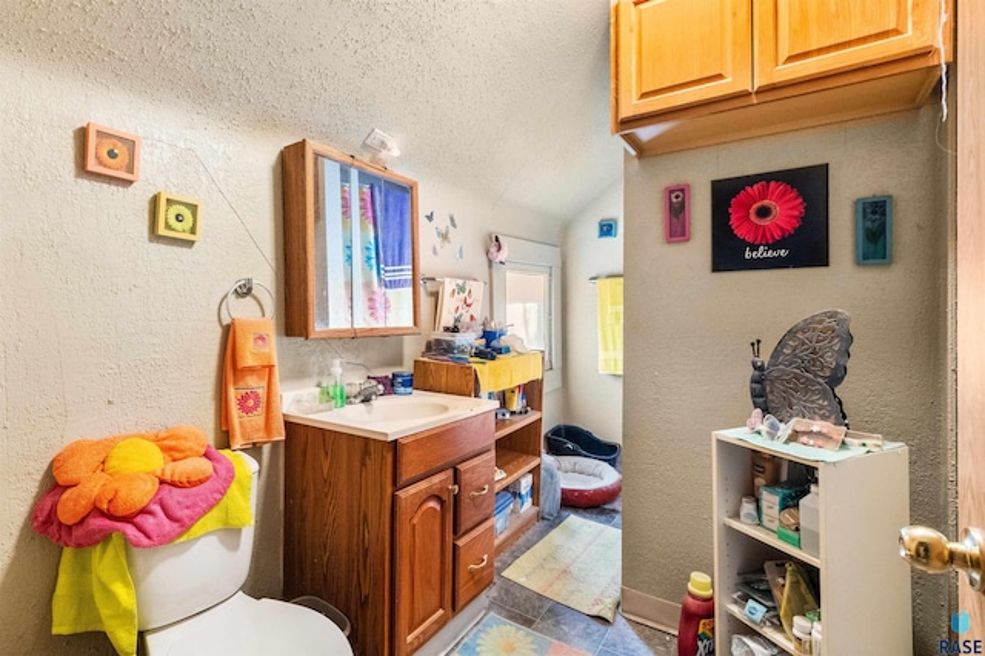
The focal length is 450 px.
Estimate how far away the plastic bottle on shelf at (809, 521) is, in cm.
115.6
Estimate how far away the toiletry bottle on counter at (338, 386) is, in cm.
180.9
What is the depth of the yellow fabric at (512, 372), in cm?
234.6
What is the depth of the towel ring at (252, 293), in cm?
156.3
